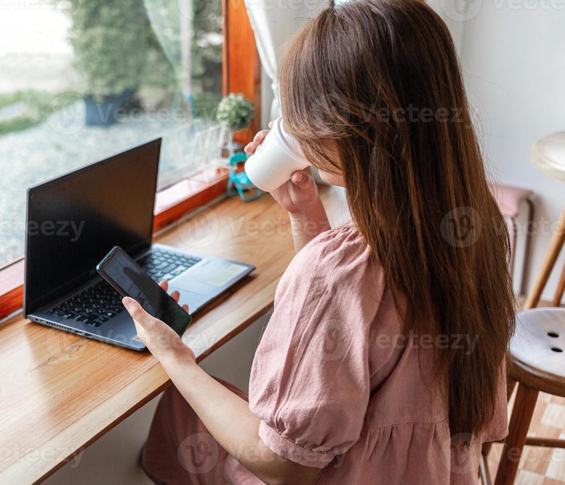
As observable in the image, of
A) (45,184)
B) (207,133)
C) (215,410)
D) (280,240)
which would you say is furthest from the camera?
(207,133)

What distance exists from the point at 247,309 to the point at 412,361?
51 centimetres

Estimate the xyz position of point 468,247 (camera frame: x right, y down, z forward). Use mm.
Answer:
(230, 6, 743)

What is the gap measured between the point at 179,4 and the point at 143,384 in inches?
47.4

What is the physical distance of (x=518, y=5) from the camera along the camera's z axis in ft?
6.46

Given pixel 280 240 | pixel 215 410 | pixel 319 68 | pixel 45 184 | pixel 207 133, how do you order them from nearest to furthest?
pixel 319 68, pixel 215 410, pixel 45 184, pixel 280 240, pixel 207 133

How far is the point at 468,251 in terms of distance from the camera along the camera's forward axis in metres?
0.74

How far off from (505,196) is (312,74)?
4.99ft

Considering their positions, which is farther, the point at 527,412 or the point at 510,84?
the point at 510,84

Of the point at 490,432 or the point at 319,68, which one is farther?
the point at 490,432

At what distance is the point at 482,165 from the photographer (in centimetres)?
78

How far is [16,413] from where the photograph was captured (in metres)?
0.89

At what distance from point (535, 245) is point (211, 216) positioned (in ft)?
4.22

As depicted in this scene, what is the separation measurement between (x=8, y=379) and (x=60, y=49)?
2.81 feet

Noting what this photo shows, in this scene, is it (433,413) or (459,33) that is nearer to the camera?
(433,413)

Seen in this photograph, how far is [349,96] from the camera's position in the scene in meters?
0.67

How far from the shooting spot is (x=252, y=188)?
181 centimetres

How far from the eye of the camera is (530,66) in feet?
6.64

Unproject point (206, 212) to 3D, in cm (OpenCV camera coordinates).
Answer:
(-21, -9, 169)

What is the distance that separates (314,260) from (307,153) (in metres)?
0.14

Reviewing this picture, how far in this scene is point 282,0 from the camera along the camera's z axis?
5.06 feet

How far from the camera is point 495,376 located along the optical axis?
86cm

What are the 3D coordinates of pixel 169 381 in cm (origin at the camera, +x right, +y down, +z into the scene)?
(-18, 23, 98)
